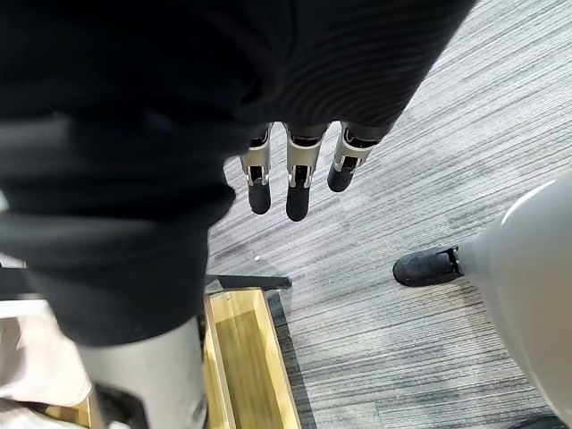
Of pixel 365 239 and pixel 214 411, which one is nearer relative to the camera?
pixel 214 411

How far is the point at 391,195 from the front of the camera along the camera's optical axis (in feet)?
1.870

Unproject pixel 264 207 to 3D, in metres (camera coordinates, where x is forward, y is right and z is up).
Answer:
(0.171, -0.009, 0.011)

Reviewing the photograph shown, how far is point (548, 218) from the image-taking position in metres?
0.123

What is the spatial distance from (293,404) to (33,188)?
605 mm

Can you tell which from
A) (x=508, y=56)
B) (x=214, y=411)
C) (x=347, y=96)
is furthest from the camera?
(x=508, y=56)

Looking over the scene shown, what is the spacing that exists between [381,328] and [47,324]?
52.8 centimetres

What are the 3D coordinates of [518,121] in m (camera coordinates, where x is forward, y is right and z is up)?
(0.482, 0.438, 0.189)

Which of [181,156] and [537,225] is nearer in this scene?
[181,156]

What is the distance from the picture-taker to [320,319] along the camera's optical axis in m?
0.607

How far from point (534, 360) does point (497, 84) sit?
587 millimetres

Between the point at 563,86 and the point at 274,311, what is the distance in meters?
0.717

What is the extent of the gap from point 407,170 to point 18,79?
2.025ft

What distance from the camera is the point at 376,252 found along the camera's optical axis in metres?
0.568

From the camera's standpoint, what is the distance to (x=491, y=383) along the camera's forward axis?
448mm

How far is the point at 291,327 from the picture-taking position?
0.639 m

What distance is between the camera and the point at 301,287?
641 mm

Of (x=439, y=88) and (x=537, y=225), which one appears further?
(x=439, y=88)

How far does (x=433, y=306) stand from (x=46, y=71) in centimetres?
59.6

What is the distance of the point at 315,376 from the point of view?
0.595 meters

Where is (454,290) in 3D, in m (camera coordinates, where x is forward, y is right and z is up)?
(0.493, 0.324, -0.119)

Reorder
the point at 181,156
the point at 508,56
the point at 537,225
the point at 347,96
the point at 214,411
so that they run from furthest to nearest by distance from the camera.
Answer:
the point at 508,56, the point at 214,411, the point at 537,225, the point at 347,96, the point at 181,156

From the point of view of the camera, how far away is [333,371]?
577 mm
